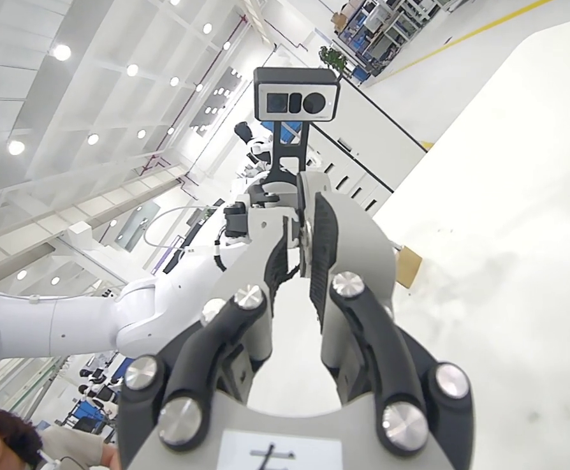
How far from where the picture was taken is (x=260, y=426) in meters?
0.070

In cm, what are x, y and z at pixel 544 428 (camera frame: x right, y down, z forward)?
(15.7, 11.7, 18.2)

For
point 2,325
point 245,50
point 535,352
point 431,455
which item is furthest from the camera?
point 245,50

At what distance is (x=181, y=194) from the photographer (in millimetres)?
6983

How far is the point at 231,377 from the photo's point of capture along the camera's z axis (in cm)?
8.7

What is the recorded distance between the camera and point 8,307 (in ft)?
1.394

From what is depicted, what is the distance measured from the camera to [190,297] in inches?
17.26

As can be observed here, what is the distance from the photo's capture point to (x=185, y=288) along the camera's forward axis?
43.9 centimetres

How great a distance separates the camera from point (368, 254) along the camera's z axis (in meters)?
0.107

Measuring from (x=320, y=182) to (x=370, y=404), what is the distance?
12.0 centimetres

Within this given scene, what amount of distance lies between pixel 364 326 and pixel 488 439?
20.4cm

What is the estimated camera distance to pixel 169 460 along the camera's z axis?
0.209 feet

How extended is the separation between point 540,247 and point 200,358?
0.982 ft

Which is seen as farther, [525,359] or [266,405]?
[266,405]

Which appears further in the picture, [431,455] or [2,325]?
[2,325]

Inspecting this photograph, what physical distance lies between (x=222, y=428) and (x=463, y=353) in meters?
0.266

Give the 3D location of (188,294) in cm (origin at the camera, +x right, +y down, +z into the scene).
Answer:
(-13.8, 8.1, 43.8)

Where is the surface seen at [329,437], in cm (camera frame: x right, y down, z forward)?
(1.0, 4.3, 6.7)

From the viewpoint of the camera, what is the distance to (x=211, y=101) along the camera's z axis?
6417 mm

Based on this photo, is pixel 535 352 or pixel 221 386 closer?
pixel 221 386

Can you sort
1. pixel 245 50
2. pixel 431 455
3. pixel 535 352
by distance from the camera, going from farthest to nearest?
pixel 245 50
pixel 535 352
pixel 431 455

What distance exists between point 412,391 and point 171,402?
55 millimetres

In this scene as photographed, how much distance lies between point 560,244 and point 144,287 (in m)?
0.511
